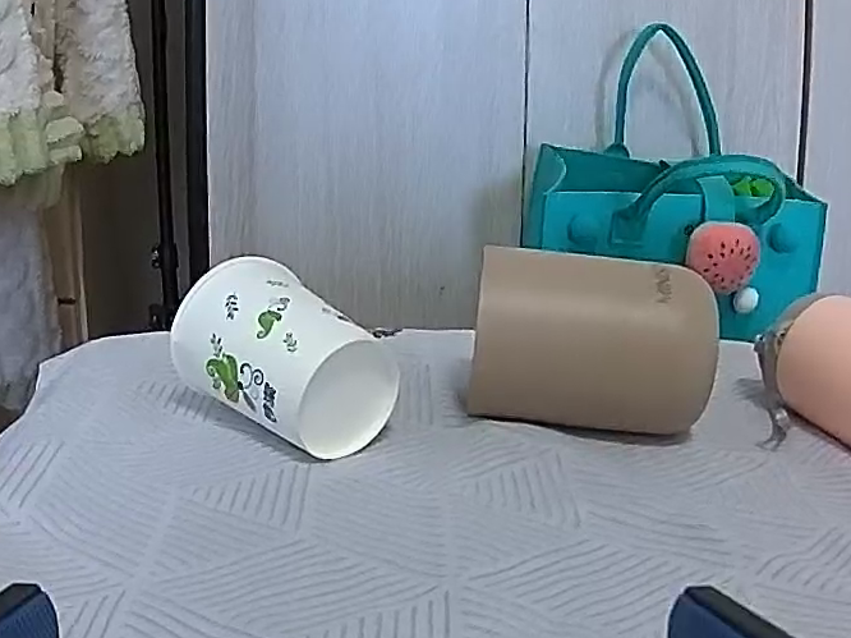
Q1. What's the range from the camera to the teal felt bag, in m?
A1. 0.831 m

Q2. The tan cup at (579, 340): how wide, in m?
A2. 0.071 m

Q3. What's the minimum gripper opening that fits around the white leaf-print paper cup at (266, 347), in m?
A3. 0.056 m

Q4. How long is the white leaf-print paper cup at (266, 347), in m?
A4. 0.099 m

